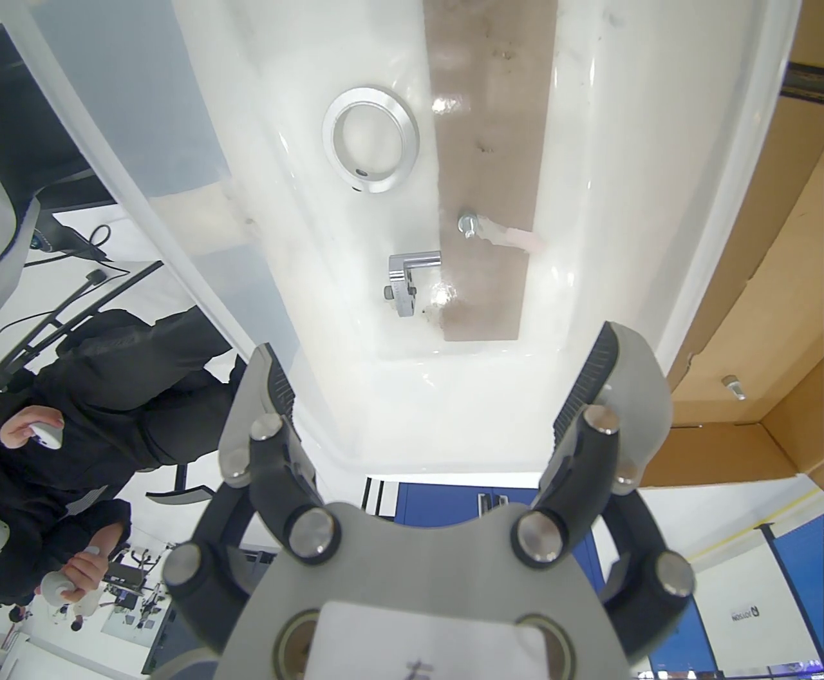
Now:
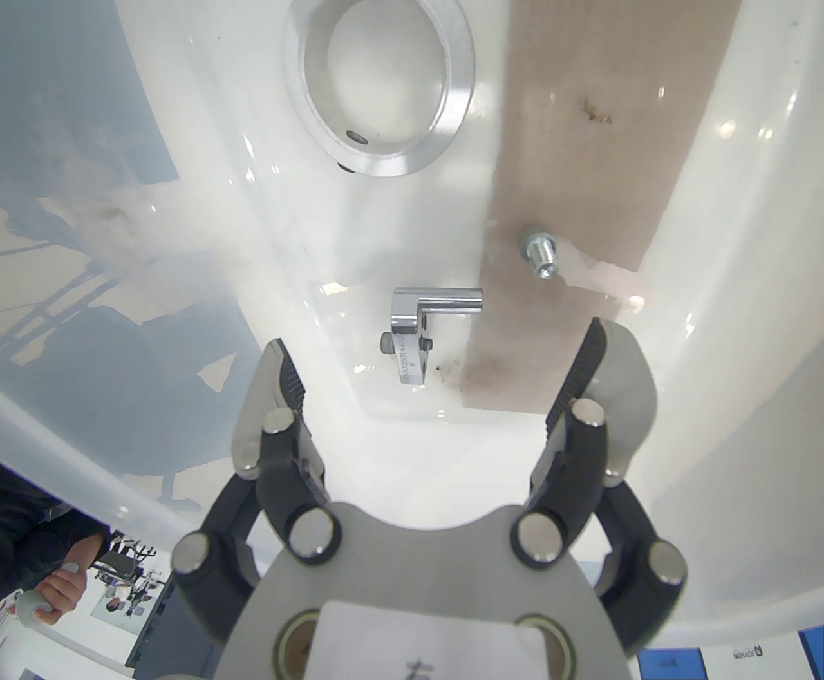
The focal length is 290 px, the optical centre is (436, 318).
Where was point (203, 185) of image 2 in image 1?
[274, 205]
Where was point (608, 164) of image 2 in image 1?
[498, 172]
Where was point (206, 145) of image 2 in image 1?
[278, 183]
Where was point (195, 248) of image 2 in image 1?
[266, 243]
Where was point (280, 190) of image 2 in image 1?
[318, 203]
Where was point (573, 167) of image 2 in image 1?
[480, 175]
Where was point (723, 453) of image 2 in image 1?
hidden
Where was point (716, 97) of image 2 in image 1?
[543, 134]
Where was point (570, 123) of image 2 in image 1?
[473, 153]
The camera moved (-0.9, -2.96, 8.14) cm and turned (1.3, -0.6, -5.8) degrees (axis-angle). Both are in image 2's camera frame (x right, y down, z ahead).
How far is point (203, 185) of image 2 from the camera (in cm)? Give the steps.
In image 1: (274, 205)
Lens distortion: small
Without the rotation = (274, 205) rotated by (-1.3, 0.6, 5.8) degrees = (291, 198)
Shift in x = 291 − 203 = 88 px
Pixels from centre = 291 − 436 = -145 px
Depth = (focal length × move right − pixels from centre × move ahead) / shift = (290 × (-0.9) − (-145) × 8.14) / 88 = (-261 − (-1180.3)) / 88 = 919.3 / 88 = 10.4 cm
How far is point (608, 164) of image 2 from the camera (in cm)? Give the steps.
In image 1: (498, 172)
Lens distortion: small
Without the rotation = (498, 172) rotated by (-1.3, 0.6, 5.8) degrees = (514, 187)
Shift in x = 514 − 608 = -94 px
Pixels from centre = 514 − 436 = 78 px
Depth = (focal length × move right − pixels from centre × move ahead) / shift = (290 × (-0.9) − 78 × 8.14) / (-94) = (-261 − 634.92) / (-94) = -895.92 / (-94) = 9.5 cm
